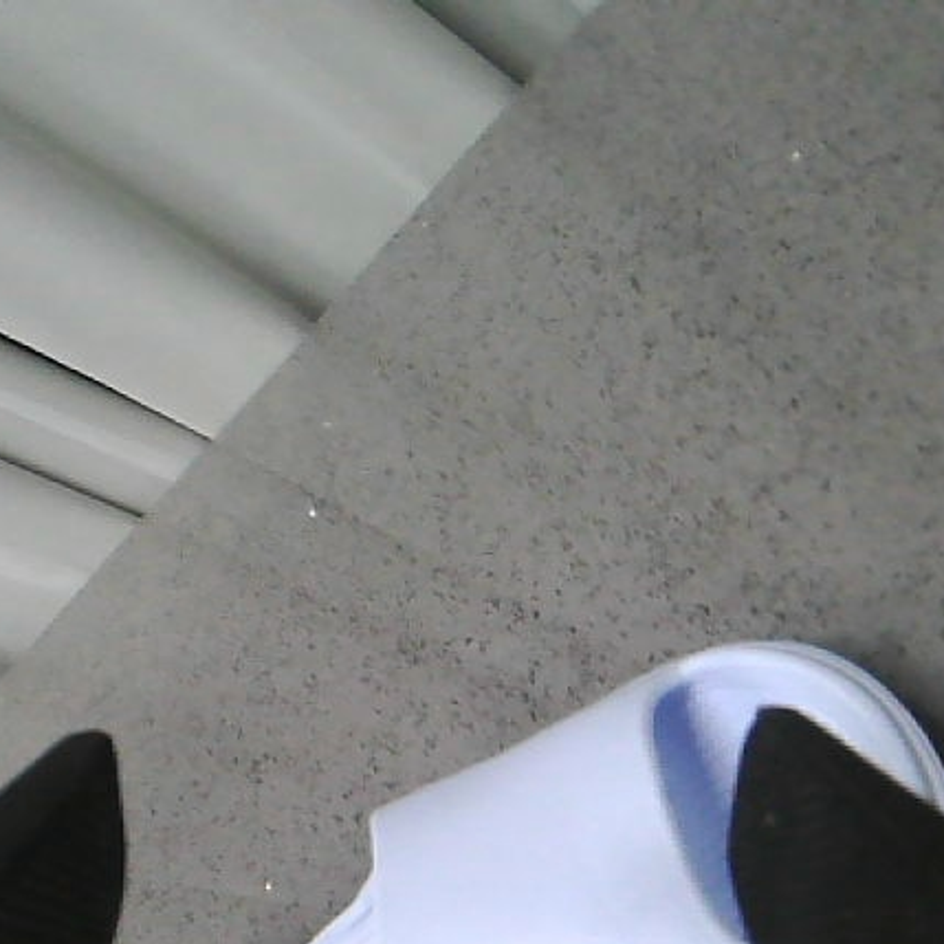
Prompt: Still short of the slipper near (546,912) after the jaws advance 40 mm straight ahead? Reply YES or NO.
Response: YES

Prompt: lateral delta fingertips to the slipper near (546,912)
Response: right by 2.6 cm

